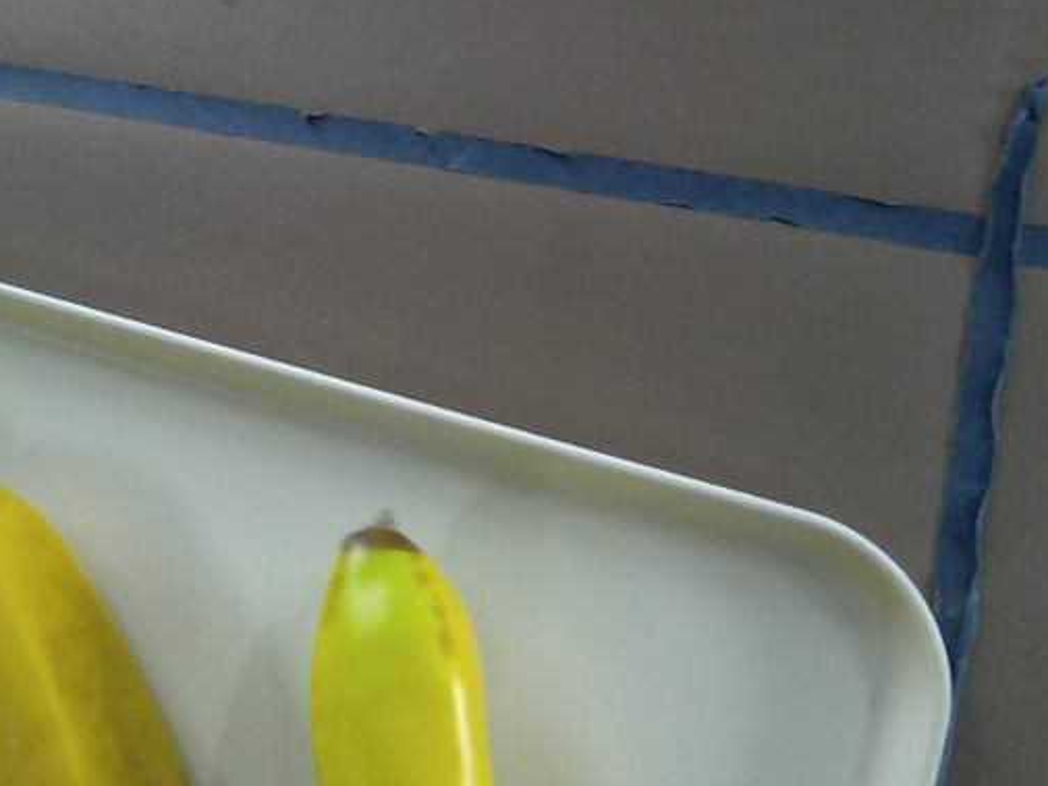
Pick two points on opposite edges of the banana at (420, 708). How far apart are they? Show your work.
Actual size ≈ 3.3 cm
Opposite edges: (311, 724), (482, 700)
Apparent size = √((482 − 311)² + (724 − 700)²) = 173 px
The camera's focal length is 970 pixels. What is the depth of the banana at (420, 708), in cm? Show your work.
Depth = focal length × actual size ÷ apparent size = 970 × 3.3 ÷ 173 = 18.5 cm
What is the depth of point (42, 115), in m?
0.258
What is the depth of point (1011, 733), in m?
0.197
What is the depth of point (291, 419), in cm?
23.0
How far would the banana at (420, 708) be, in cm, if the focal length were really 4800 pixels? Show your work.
Depth = focal length × actual size ÷ apparent size = 4800 × 3.3 ÷ 173 = 91.6 cm
